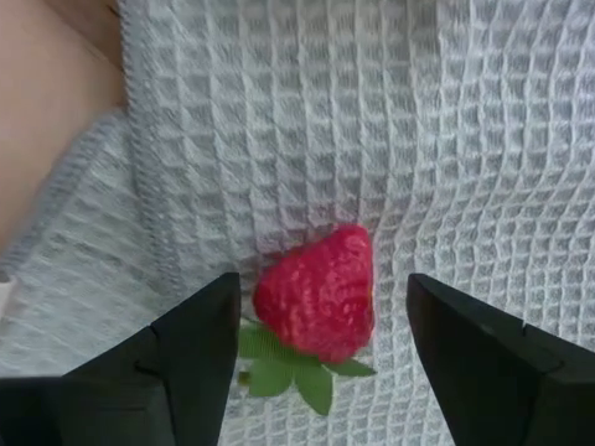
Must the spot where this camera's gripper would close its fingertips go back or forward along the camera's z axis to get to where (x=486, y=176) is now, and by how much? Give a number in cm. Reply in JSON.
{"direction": "forward", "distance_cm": 1.9}

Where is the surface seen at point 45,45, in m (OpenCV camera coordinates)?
(-0.065, -0.046, 0.102)

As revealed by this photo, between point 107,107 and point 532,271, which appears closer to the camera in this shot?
point 107,107

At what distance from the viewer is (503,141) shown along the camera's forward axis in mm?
125

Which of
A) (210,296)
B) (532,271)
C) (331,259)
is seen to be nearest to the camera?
(210,296)

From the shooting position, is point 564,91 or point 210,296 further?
point 564,91

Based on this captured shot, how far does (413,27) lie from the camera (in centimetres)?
11.3

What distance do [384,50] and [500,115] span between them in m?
0.042

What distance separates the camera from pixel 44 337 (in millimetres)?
122

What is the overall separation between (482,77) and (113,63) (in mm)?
104

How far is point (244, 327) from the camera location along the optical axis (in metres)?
0.123

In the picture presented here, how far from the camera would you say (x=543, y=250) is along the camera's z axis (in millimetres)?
151

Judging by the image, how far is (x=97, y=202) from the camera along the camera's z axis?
111mm

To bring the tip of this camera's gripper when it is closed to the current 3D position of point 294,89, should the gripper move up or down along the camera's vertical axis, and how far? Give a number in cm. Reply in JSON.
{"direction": "up", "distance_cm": 5.5}

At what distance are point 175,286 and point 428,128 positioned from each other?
0.089 m

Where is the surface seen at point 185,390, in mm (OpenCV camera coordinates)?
(-19, 28, 67)

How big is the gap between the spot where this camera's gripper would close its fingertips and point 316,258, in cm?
1.2

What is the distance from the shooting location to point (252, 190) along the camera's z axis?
0.373 feet

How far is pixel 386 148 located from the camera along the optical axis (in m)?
0.117

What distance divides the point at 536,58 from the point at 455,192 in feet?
0.154

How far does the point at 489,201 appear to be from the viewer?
135 millimetres

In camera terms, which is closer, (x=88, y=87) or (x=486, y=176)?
(x=88, y=87)

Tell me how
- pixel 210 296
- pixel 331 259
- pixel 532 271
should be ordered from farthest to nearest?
1. pixel 532 271
2. pixel 331 259
3. pixel 210 296

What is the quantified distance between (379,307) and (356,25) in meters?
0.090

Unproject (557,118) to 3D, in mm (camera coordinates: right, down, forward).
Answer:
(83, -33, 128)

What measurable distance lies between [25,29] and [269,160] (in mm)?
70

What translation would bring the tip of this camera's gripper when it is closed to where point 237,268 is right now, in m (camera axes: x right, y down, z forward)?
(-0.028, -0.005, 0.013)
